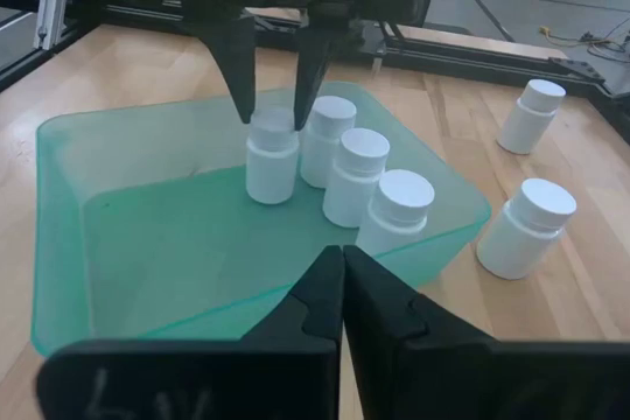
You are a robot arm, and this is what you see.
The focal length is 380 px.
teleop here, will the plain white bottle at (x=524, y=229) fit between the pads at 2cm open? no
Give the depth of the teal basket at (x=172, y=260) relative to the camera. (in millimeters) That's 265mm.
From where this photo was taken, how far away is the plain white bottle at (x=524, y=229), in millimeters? Depth: 258mm.
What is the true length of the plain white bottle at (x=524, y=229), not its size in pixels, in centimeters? 7.7cm.
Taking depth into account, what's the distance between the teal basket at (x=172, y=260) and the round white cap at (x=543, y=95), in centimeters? Just about 37.8cm.
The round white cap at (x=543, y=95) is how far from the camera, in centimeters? The round white cap at (x=543, y=95) sits about 37.6cm away.
